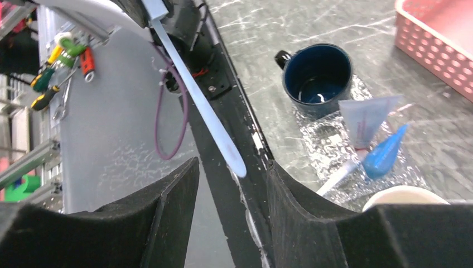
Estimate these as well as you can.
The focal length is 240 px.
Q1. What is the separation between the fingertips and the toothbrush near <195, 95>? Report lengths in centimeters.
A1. 8 centimeters

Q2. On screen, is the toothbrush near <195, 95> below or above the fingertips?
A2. Above

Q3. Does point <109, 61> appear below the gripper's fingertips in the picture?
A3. No

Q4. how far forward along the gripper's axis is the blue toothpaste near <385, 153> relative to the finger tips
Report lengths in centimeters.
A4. 4 centimeters

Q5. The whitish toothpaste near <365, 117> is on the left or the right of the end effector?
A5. Right

